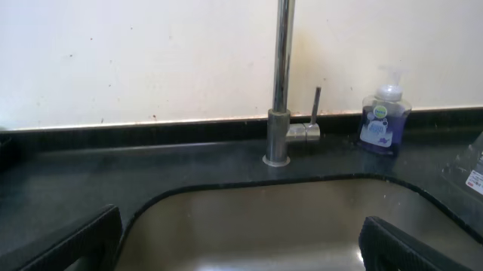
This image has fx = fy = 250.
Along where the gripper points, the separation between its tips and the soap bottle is 333 mm.
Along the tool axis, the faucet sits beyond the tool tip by 287 mm.
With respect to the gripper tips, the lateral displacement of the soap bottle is 249 mm to the right.
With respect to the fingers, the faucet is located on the right.
